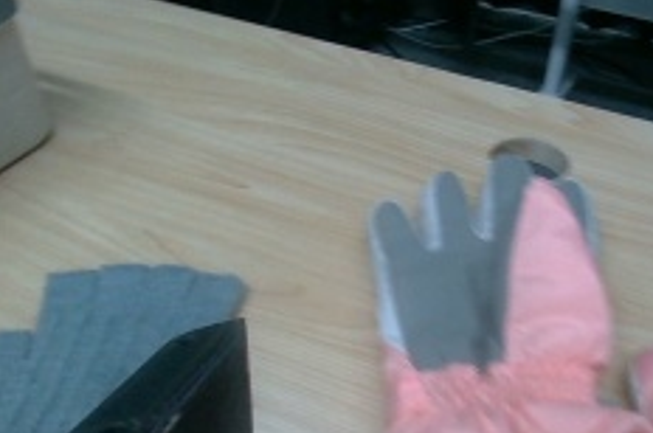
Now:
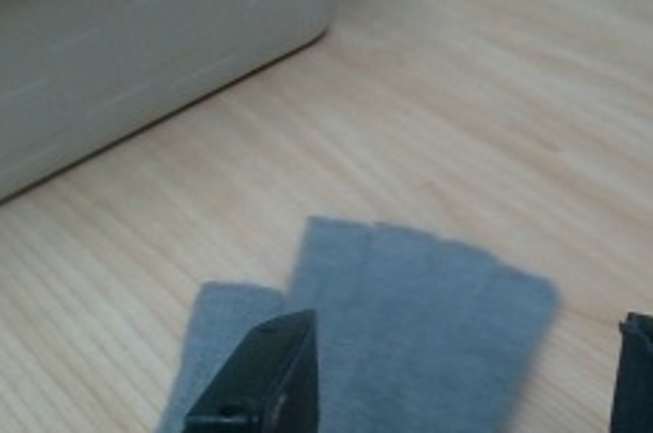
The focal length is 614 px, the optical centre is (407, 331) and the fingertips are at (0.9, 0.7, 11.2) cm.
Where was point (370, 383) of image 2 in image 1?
[101, 371]
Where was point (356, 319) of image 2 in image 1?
[88, 333]
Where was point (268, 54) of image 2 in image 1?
[0, 161]
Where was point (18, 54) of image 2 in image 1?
out of view
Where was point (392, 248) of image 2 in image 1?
[116, 281]
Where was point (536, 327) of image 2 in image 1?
[226, 308]
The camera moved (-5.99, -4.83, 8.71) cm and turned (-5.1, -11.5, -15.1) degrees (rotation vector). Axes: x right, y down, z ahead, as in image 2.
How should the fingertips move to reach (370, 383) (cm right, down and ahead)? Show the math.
Same point in image 1: (101, 371)
Lens distortion: small
Corrected for the turn = (101, 371) rotated by (5.1, 11.5, 15.1) degrees = (248, 256)
Shift in y = 256 - 383 = -127 px
Pixels from centre = 256 - 331 = -75 px
Depth = (focal length * move down - pixels from centre * move ahead) / shift = (614 * (-4.83) - (-75) * 8.71) / (-127) = (-2965.62 - (-653.25)) / (-127) = -2312.37 / (-127) = 18.2 cm
Right of the camera = (x - centre x) * depth / focal length = (370 - 407) * 18.2 / 614 = -1.1 cm
Down from the camera = (y - centre y) * depth / focal length = (383 - 331) * 18.2 / 614 = 1.5 cm
From the fingertips = (right, down, depth) - fingertips = (-1.1, 1.5, 18.2) - (0.9, 0.7, 11.2) = (-2.0, 0.8, 7.0) cm
Between the fingers? no
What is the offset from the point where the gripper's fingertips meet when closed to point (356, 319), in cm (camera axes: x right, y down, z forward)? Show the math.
Same point in image 1: (88, 333)
Lens distortion: small
Corrected for the turn = (88, 333) rotated by (5.1, 11.5, 15.1) degrees = (245, 218)
Shift in x = 245 - 356 = -111 px
Pixels from centre = 245 - 407 = -162 px
Depth = (focal length * move right - pixels from centre * move ahead) / shift = (614 * (-5.99) - (-162) * 8.71) / (-111) = (-3677.86 - (-1411.02)) / (-111) = -2266.84 / (-111) = 20.4 cm
Right of the camera = (x - centre x) * depth / focal length = (356 - 407) * 20.4 / 614 = -1.7 cm
Down from the camera = (y - centre y) * depth / focal length = (319 - 331) * 20.4 / 614 = -0.4 cm
From the fingertips = (right, down, depth) - fingertips = (-1.7, -0.4, 20.4) - (0.9, 0.7, 11.2) = (-2.6, -1.1, 9.2) cm
Between the fingers? no
